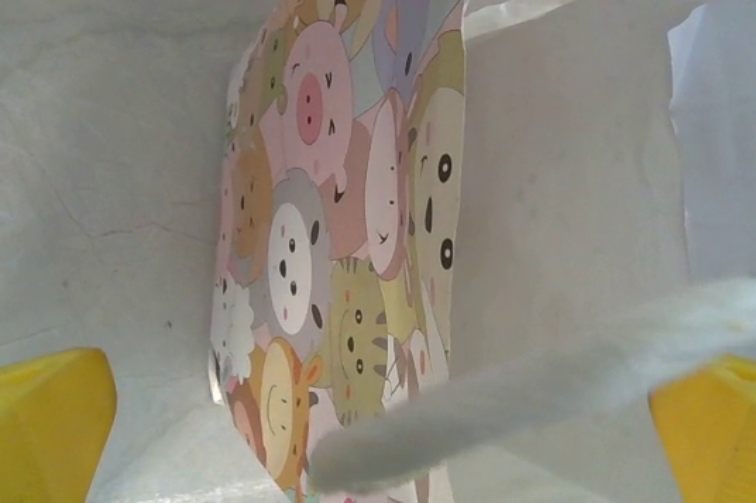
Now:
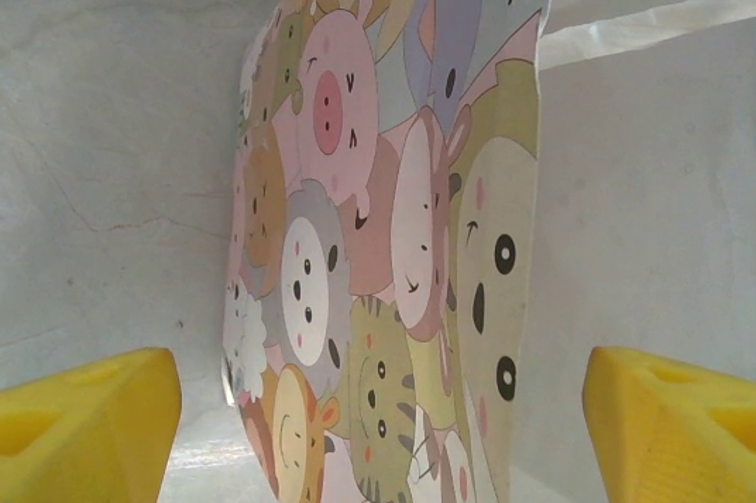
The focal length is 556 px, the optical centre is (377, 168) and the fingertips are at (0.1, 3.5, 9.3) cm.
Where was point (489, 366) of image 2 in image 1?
[436, 252]
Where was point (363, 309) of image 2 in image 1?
[342, 270]
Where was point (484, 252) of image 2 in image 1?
[431, 174]
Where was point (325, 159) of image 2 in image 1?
[307, 149]
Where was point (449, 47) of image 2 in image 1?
[407, 37]
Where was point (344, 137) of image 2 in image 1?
[324, 126]
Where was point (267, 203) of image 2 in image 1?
[254, 198]
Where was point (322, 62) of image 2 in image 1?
[304, 66]
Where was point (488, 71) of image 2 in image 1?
[433, 45]
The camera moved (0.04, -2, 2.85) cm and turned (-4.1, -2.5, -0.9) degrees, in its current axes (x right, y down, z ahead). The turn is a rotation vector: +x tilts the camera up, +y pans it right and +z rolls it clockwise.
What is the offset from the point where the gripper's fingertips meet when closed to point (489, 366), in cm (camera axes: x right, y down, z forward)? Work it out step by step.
Same point in image 1: (436, 252)
Lens distortion: small
Corrected for the turn = (436, 252) rotated by (4.1, 2.5, 0.9) degrees = (459, 213)
Parallax in y = 213 - 366 = -153 px
Pixels from centre = 213 - 168 = 45 px
Depth = (focal length * move down - pixels from centre * move ahead) / parallax = (556 * (-2) - 45 * 2.85) / (-153) = (-1112 - 128.25) / (-153) = -1240.25 / (-153) = 8.1 cm
Right of the camera = (x - centre x) * depth / focal length = (489 - 377) * 8.1 / 556 = 1.6 cm
Down from the camera = (y - centre y) * depth / focal length = (366 - 168) * 8.1 / 556 = 2.9 cm
Offset = (right, down, depth) - fingertips = (1.6, 2.9, 8.1) - (0.1, 3.5, 9.3) = (1.5, -0.6, -1.2) cm
Between the fingers? maybe
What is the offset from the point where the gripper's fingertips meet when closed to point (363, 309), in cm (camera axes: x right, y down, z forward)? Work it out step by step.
Same point in image 1: (342, 270)
Lens distortion: small
Corrected for the turn = (342, 270) rotated by (4.1, 2.5, 0.9) degrees = (365, 229)
Parallax in y = 229 - 309 = -80 px
Pixels from centre = 229 - 168 = 61 px
Depth = (focal length * move down - pixels from centre * move ahead) / parallax = (556 * (-2) - 61 * 2.85) / (-80) = (-1112 - 173.85) / (-80) = -1285.85 / (-80) = 16.1 cm
Right of the camera = (x - centre x) * depth / focal length = (363 - 377) * 16.1 / 556 = -0.4 cm
Down from the camera = (y - centre y) * depth / focal length = (309 - 168) * 16.1 / 556 = 4.1 cm
Offset = (right, down, depth) - fingertips = (-0.4, 4.1, 16.1) - (0.1, 3.5, 9.3) = (-0.5, 0.6, 6.8) cm
Between the fingers? no
